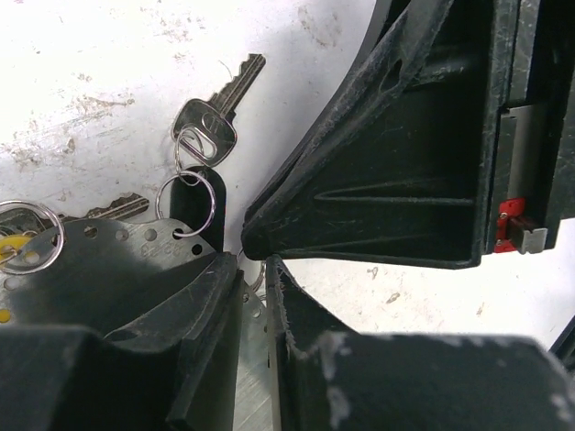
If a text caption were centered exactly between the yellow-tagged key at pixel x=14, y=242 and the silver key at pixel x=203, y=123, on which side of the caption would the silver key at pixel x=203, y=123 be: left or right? Right
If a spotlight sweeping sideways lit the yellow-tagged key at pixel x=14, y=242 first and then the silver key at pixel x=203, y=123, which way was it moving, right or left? Right
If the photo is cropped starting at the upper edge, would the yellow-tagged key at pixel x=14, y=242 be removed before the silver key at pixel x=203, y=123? No
